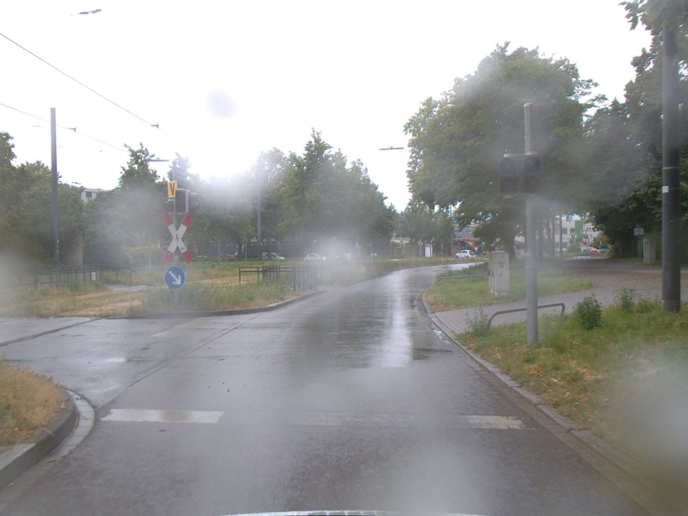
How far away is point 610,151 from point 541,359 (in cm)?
3041

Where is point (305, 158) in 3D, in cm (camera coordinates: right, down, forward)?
(-207, -512, 3727)

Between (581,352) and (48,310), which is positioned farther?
(48,310)

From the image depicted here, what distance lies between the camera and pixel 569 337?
10.7 metres

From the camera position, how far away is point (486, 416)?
6.76 m

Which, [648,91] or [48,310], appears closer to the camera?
[48,310]

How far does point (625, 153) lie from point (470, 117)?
29.1 feet

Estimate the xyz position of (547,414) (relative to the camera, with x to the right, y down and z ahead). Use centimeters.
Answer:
(199, 146, 685)

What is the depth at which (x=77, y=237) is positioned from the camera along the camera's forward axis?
2048 inches

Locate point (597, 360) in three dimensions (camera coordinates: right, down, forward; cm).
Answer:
(304, 118, 843)

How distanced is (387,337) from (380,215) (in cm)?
3819

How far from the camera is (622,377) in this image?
757 cm

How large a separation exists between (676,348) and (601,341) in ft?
4.05

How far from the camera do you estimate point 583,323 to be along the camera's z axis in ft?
38.5

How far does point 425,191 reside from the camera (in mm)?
53904

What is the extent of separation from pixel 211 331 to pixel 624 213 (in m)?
27.6

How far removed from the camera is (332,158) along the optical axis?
120 feet

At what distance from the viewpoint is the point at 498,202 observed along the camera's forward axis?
3764 centimetres

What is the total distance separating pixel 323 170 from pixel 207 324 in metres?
19.7

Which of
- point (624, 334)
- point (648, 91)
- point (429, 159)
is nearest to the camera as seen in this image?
point (624, 334)

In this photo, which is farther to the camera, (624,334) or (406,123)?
(406,123)

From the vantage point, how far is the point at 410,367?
376 inches

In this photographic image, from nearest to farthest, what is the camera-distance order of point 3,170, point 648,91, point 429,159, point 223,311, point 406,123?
point 223,311 → point 648,91 → point 3,170 → point 429,159 → point 406,123
